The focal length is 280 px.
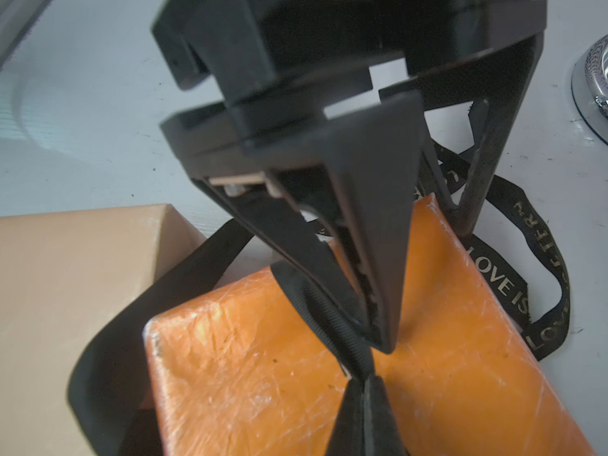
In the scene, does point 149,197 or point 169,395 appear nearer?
point 169,395

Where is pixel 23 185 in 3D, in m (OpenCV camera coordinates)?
(-0.208, -0.029, 0.237)

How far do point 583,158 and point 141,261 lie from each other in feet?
1.127

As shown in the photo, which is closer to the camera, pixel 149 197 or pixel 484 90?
pixel 484 90

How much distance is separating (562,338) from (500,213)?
0.091 m

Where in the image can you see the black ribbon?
(495, 281)

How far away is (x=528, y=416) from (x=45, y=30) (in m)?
0.458

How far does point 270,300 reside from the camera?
10.1cm

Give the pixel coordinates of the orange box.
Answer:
[274, 386]

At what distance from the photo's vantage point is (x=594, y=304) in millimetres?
172

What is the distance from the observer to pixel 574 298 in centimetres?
17.4

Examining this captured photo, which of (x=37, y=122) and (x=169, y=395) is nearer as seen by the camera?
(x=169, y=395)

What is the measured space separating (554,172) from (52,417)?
1.138 ft

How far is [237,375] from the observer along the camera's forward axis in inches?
3.60

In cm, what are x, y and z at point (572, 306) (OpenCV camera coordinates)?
(19.2, 5.2, 17.2)

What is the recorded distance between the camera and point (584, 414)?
148 mm

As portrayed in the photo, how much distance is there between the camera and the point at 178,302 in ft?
0.403

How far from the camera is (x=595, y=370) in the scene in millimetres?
156

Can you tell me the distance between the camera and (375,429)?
2.44 inches
